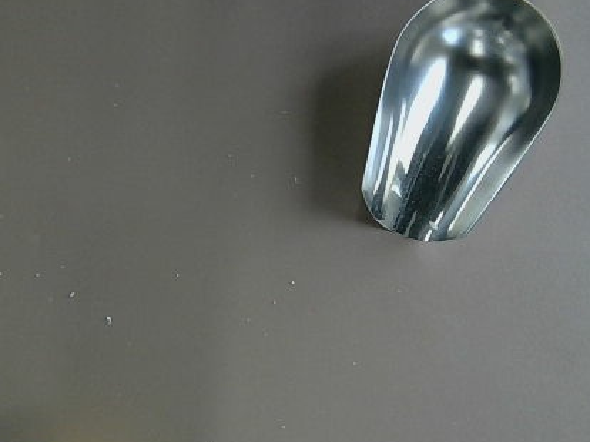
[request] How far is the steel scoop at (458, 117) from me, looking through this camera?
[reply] 39 centimeters
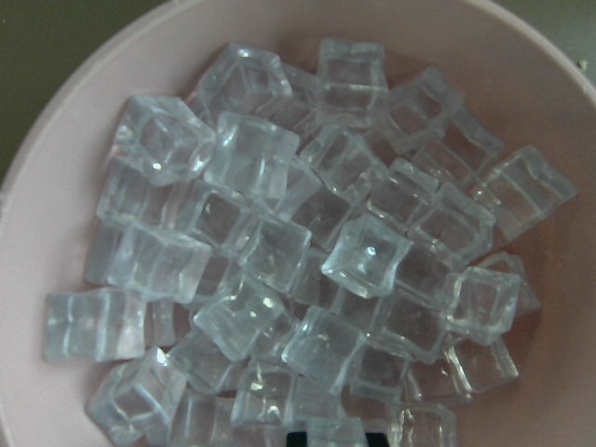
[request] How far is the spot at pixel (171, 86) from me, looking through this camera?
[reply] 14 centimeters
